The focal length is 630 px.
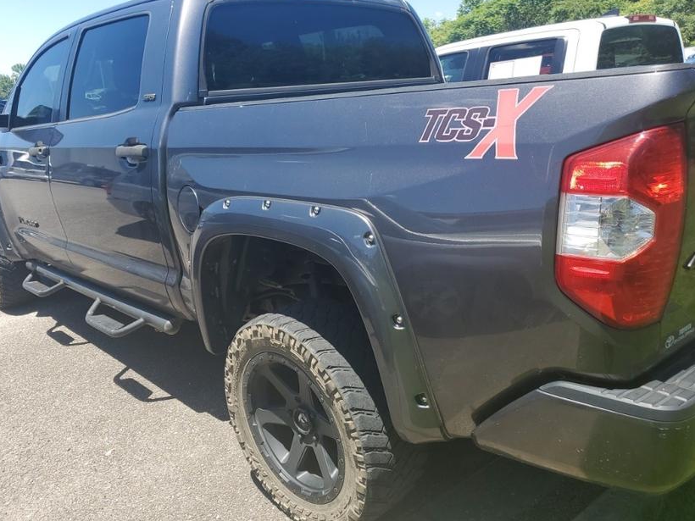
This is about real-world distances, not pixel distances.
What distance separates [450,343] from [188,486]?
160cm

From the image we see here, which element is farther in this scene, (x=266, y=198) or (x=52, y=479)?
(x=52, y=479)

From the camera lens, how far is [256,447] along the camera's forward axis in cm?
258

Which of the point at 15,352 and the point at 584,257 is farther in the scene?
the point at 15,352

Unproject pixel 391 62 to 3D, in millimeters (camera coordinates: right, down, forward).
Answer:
(246, -1123, 3607)

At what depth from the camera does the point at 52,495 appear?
2.71m

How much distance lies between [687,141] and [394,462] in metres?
1.29

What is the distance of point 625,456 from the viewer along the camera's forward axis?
1503mm

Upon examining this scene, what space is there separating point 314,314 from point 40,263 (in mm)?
3022

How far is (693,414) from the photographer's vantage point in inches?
57.5

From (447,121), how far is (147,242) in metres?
1.79

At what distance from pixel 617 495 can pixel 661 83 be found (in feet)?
5.69

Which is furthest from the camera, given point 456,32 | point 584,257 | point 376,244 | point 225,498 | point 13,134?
point 456,32

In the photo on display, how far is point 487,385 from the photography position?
1726 mm

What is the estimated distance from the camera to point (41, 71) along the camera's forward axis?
164 inches

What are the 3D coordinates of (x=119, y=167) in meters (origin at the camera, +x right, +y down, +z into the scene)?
(-1.07, -0.44, 2.95)

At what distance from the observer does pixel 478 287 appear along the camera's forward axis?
1.66 meters

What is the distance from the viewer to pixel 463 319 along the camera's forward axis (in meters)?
1.70

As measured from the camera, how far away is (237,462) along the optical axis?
293 centimetres

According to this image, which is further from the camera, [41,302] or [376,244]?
[41,302]

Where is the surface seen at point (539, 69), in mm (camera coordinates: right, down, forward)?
(1909, -1897, 6378)

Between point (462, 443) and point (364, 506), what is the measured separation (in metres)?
0.90

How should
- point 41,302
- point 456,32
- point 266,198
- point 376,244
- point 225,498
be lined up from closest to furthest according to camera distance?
1. point 376,244
2. point 266,198
3. point 225,498
4. point 41,302
5. point 456,32
